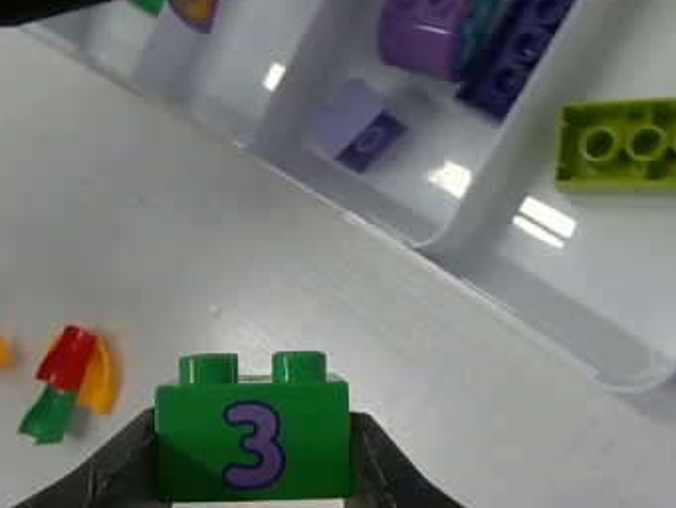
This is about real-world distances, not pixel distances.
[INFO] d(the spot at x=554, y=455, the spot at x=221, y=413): 8.7 inches
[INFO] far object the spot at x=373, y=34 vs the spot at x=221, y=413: The spot at x=373, y=34
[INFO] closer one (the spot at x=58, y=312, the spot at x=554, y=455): The spot at x=554, y=455
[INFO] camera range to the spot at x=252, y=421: 5.2 inches
